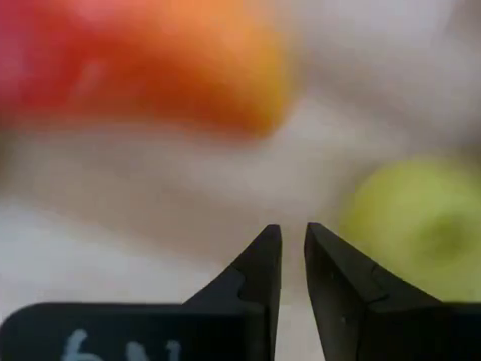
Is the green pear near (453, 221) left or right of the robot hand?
right
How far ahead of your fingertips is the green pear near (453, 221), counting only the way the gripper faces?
approximately 2.3 centimetres
